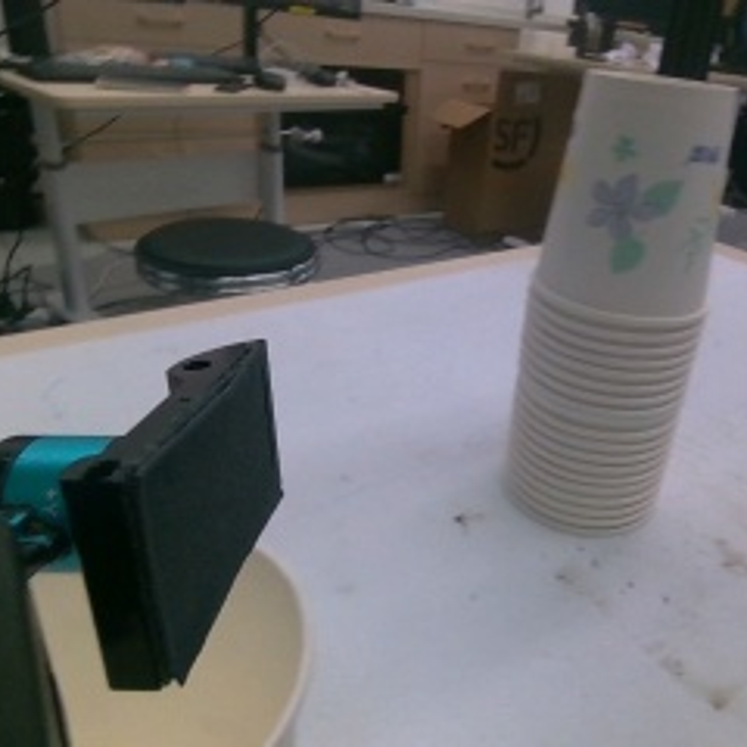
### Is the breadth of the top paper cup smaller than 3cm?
No.

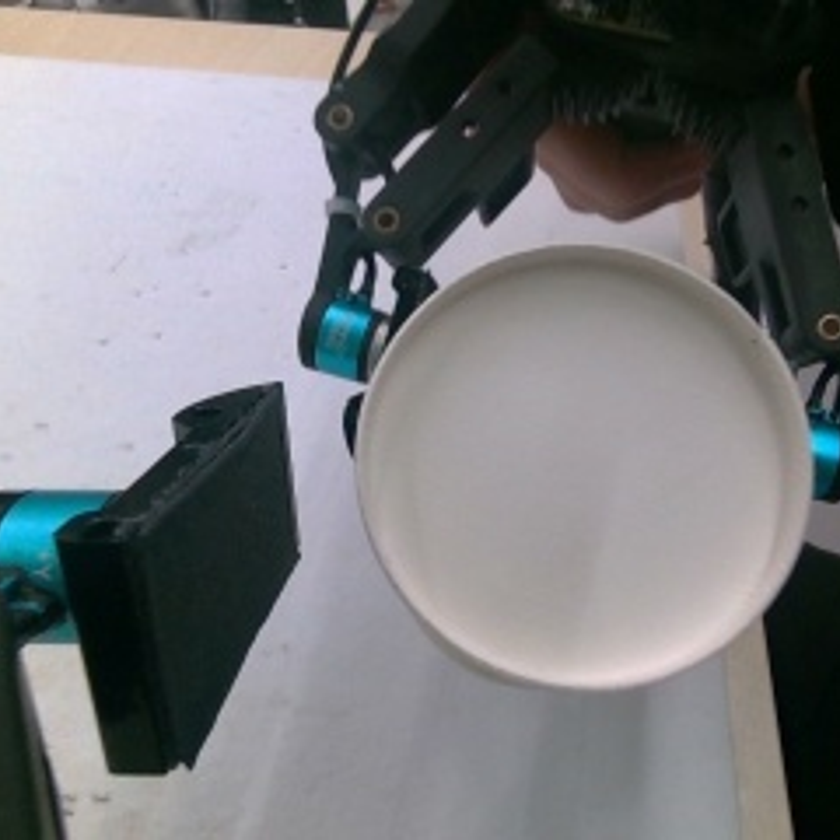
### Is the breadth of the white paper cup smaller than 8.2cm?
Yes.

